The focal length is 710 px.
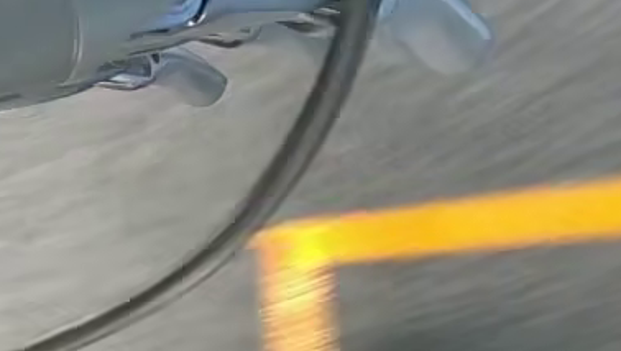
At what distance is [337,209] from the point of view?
2.431 ft

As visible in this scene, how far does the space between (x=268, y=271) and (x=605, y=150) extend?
358mm

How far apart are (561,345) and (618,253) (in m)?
0.10

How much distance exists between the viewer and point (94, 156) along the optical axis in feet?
2.83

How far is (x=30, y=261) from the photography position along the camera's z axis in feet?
2.94

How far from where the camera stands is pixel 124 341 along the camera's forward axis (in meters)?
0.84

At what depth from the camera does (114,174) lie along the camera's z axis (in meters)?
0.85

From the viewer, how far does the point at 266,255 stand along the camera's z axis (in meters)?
0.77

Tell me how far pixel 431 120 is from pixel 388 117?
44mm

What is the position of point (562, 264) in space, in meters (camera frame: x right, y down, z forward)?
(0.231, 0.083, 0.651)

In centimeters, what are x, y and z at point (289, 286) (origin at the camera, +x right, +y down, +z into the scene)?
(-2.2, 12.0, 76.0)

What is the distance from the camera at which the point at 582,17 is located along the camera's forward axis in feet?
2.14

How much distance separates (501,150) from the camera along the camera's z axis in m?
0.68

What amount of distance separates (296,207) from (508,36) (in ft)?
0.89

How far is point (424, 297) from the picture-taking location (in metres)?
0.70

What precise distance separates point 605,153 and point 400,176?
190 millimetres

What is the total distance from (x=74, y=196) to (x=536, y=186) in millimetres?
540

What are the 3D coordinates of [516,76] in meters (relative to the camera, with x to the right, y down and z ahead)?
(0.192, -0.091, 0.673)
